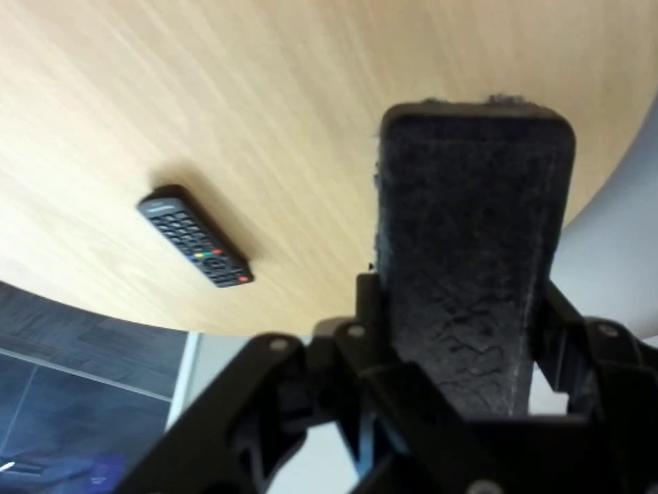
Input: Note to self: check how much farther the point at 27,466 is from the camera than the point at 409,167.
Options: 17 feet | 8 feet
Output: 8 feet
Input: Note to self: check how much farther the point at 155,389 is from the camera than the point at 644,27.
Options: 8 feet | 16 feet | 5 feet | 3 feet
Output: 8 feet
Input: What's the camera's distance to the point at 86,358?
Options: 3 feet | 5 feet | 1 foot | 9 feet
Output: 9 feet
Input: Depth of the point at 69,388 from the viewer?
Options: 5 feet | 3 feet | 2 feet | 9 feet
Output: 9 feet
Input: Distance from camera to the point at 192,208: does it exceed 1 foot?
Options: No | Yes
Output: Yes
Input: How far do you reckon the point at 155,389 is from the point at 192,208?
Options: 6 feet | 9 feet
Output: 9 feet
